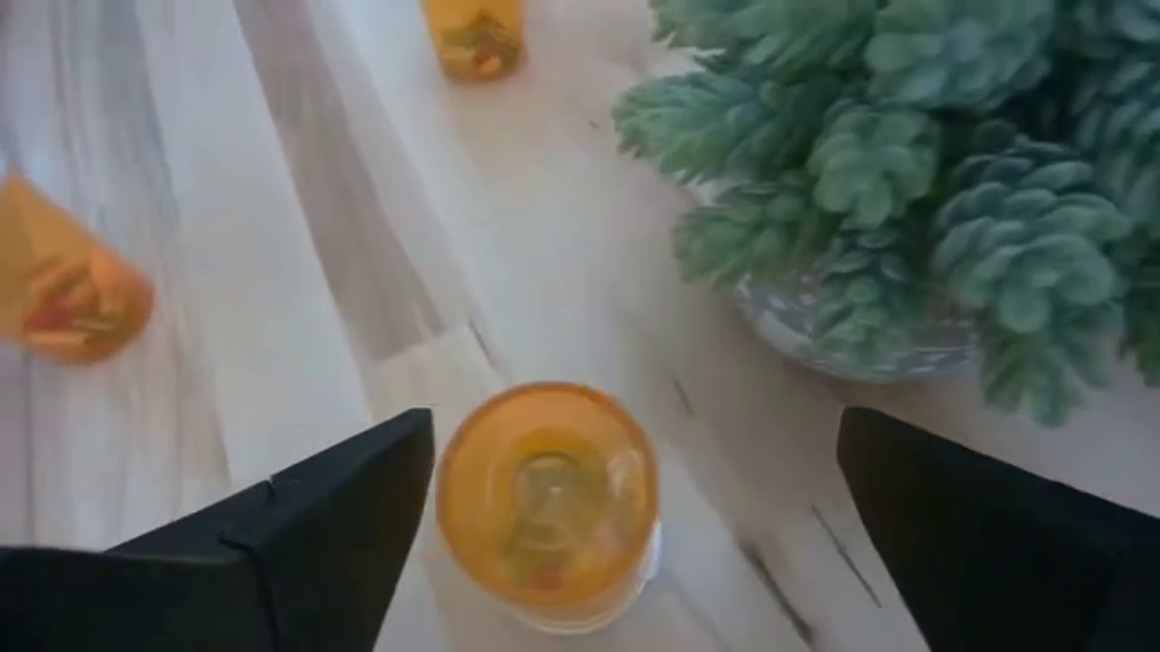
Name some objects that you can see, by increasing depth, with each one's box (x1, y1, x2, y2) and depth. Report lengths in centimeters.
green succulent plant: [614, 0, 1160, 426]; 8.3 cm
orange pill bottle: [437, 382, 660, 634]; 10.3 cm
glass plant pot: [732, 272, 975, 382]; 15.1 cm
orange pill bottle: [0, 172, 152, 364]; 17.5 cm
orange pill bottle: [424, 0, 524, 82]; 23.5 cm

